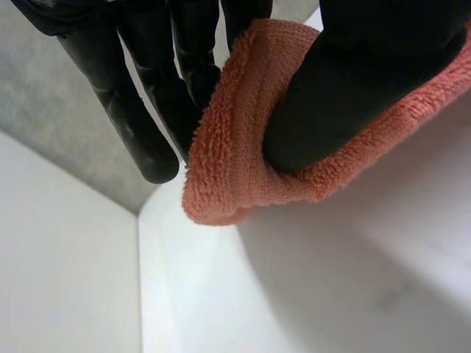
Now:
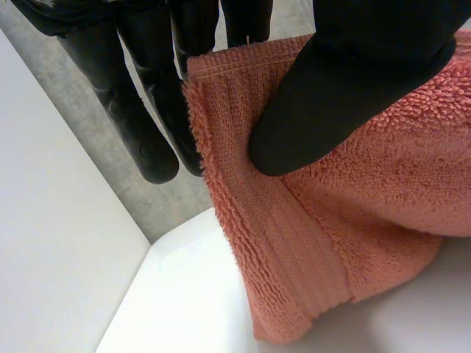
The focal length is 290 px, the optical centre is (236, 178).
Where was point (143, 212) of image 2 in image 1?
[117, 190]
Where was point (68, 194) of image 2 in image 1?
[45, 198]
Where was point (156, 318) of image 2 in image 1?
[182, 267]
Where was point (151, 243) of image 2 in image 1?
[137, 214]
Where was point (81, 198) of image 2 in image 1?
[58, 198]
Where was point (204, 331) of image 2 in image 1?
[230, 258]
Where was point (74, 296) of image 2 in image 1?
[102, 280]
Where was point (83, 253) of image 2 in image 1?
[88, 244]
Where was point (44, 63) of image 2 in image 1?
out of view
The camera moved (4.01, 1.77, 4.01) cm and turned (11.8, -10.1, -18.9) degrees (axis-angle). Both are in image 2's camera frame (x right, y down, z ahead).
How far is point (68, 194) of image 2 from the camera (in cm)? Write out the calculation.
Match in image 1: (45, 198)
Lens distortion: small
Without the rotation = (45, 198) rotated by (-11.8, 10.1, 18.9) degrees = (103, 203)
Disparity in x = 103 - 68 = 35 px
Pixels from centre = 103 - 236 = -133 px
Depth = (focal length × move right - pixels from centre × move ahead) / disparity = (290 × 4.01 - (-133) × 4.01) / 35 = (1162.9 - (-533.33)) / 35 = 1696.23 / 35 = 48.5 cm
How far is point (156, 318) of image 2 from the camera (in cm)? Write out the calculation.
Match in image 1: (182, 267)
Lens distortion: small
Without the rotation = (182, 267) rotated by (-11.8, 10.1, 18.9) degrees = (193, 317)
Disparity in x = 193 - 156 = 37 px
Pixels from centre = 193 - 236 = -43 px
Depth = (focal length × move right - pixels from centre × move ahead) / disparity = (290 × 4.01 - (-43) × 4.01) / 37 = (1162.9 - (-172.43)) / 37 = 1335.33 / 37 = 36.1 cm
